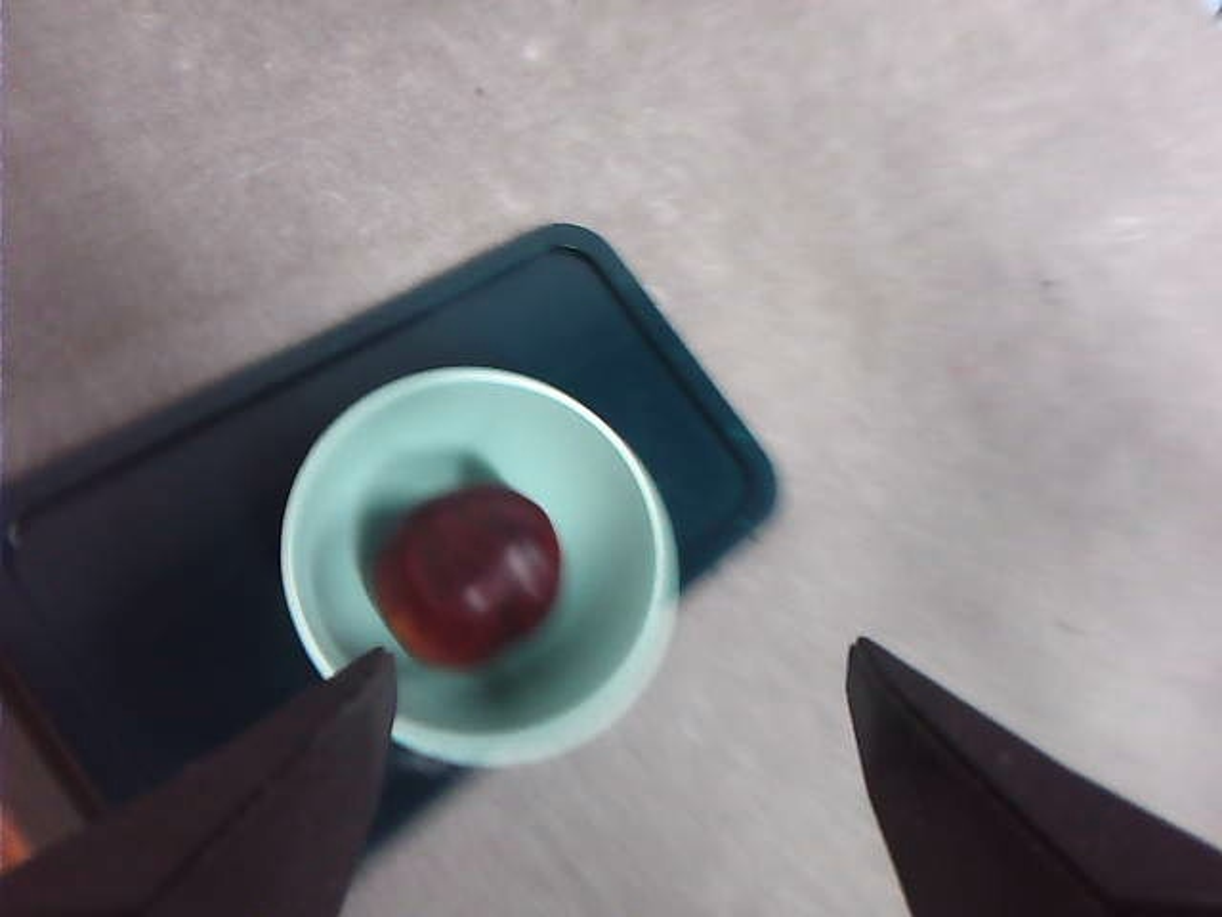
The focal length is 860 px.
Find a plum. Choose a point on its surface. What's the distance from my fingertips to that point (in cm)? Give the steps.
Where the fingertips would meet: at (632, 668), depth ≈ 12.3 cm
Plum: at (468, 575), depth ≈ 28.6 cm
Forward = object depth - fingertip depth = 28.6 - 12.3 = 16.3 cm
Right of the fingertips ≈ -5.3 cm
Down from the fingertips ≈ 0.9 cm
Total distance = √(forward² + right² + down²) = √(16.3² + (-5.3)² + 0.9²) = 17.2 cm
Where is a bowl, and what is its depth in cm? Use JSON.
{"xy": [631, 501], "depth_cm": 30.5}
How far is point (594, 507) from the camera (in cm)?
31.7
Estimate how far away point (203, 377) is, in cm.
31.7
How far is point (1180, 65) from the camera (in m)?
0.614
